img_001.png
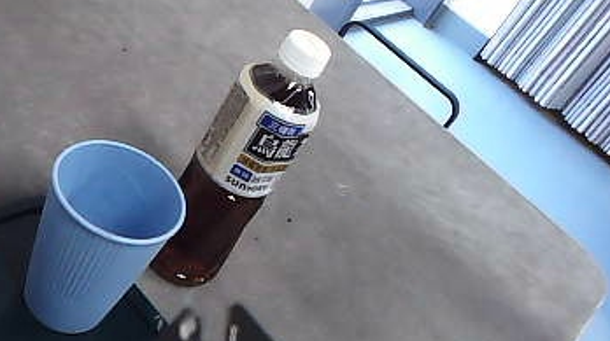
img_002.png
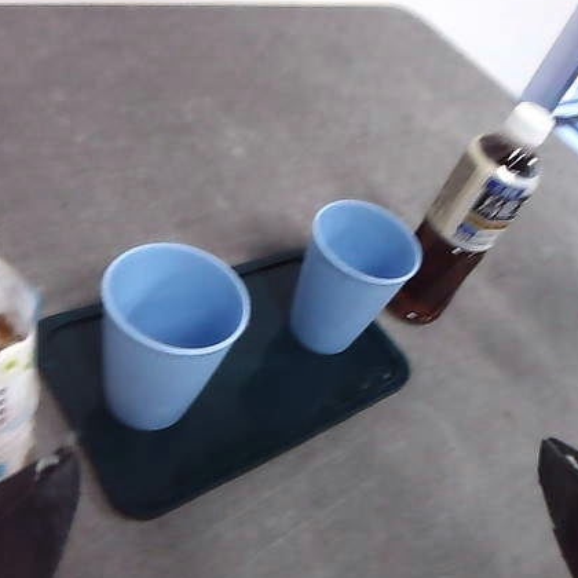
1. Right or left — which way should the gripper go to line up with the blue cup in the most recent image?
left
